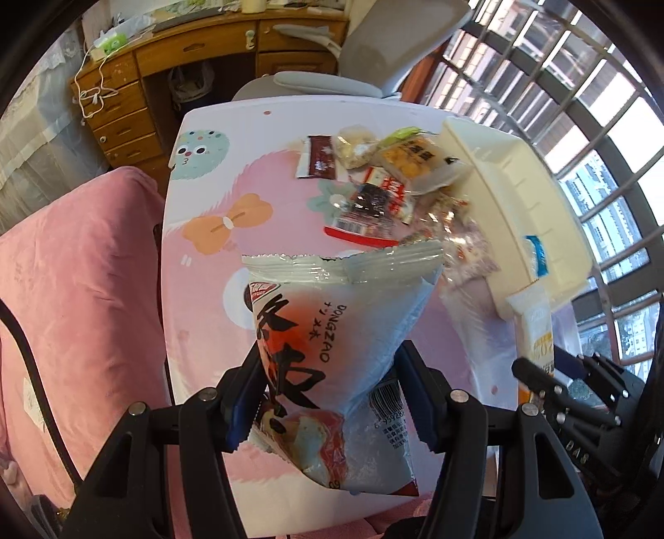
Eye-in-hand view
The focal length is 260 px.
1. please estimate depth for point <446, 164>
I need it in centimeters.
Roughly 27.5 centimeters.
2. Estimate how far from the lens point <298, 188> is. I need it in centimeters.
Looks like 31.5 centimeters.
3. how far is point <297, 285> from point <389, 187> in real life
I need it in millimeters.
Around 272 millimeters.
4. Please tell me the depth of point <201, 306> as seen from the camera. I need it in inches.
Somewhere near 9.7 inches.
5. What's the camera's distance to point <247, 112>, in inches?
I'd say 14.1 inches.
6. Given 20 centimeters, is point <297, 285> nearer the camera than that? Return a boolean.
true
